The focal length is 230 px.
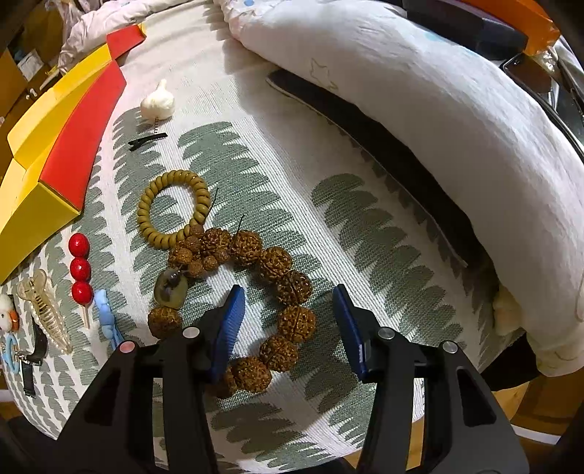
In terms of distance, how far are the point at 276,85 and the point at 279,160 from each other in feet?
0.359

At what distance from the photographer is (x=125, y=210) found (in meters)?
0.143

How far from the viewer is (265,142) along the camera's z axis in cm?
17.0

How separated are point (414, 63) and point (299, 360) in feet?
0.556

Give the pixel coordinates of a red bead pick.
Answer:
[80,270]

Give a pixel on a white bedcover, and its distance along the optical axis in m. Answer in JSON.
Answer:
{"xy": [437, 109], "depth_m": 0.079}

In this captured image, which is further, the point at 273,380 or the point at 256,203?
the point at 256,203

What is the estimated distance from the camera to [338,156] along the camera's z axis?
6.69 inches

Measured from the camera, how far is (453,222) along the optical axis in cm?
14.4

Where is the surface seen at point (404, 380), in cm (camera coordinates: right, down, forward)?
(3.5, 4.3, 5.0)

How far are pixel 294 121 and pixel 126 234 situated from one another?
0.551ft

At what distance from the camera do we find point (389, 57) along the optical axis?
8.4cm

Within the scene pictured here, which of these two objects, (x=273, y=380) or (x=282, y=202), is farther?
(x=282, y=202)

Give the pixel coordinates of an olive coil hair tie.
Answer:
(173,207)

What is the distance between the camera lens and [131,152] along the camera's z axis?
0.525ft

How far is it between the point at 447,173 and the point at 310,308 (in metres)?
0.108

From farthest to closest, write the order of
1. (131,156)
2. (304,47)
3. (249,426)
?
(131,156) > (304,47) > (249,426)

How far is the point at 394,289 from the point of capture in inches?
4.97

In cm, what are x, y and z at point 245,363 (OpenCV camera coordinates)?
(-2.1, 6.4, 9.8)

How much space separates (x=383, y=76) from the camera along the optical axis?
94mm
